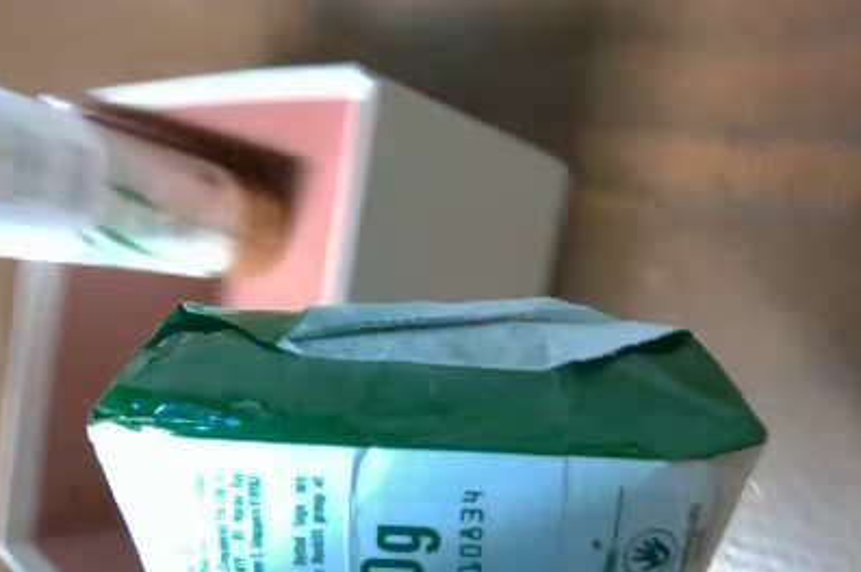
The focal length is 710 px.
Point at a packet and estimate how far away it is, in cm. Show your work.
Location: (426, 482)
Edge pixels: (132, 536), (722, 527)
Apparent size = sqrt((722 - 132)^2 + (536 - 527)^2) = 590 px
Real size: about 4.7 cm
Distance from the camera = focal length * real size / apparent size = 710 * 4.7 / 590 = 5.7 cm
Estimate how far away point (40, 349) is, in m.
0.293
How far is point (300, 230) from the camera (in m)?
0.305
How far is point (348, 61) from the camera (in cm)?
28.8
